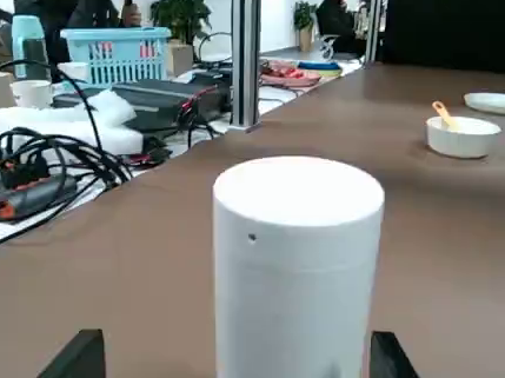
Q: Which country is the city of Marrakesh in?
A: Marrakesh is in Morocco.
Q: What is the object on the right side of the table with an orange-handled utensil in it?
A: It is a small white bowl.
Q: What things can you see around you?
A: I can see a white cylinder, a bowl, a plate, a blue basket, black cables, a cup, potted plants and a brown table.
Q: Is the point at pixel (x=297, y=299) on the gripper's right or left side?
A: My answer: right.
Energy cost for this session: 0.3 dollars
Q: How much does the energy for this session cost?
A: The energy for this session costs 0.3 dollars.
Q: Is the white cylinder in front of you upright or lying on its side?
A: The white cylinder is standing upright.
